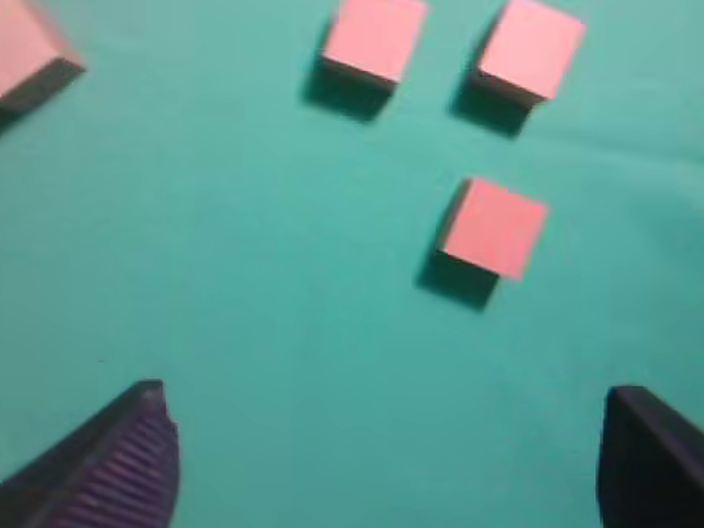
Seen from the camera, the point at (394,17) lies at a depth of 265 millimeters.
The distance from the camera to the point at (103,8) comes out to 293 millimeters.
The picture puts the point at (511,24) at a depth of 266 millimeters.
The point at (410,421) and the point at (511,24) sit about 162 millimeters from each other.
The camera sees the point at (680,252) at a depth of 303 millimeters.
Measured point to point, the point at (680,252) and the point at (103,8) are 254 millimeters apart.
